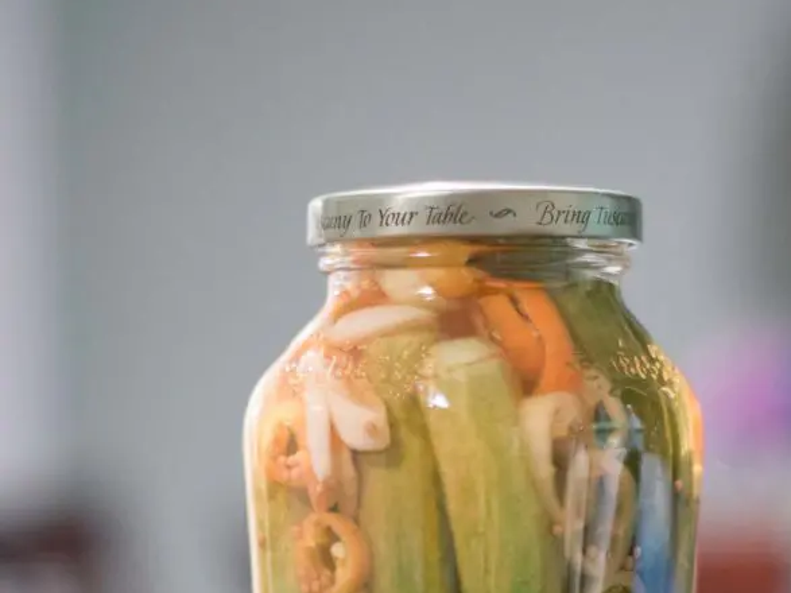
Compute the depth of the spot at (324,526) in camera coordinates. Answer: 631 mm
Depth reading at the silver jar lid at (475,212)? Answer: 619 mm
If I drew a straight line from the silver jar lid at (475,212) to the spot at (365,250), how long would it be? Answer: 29 mm
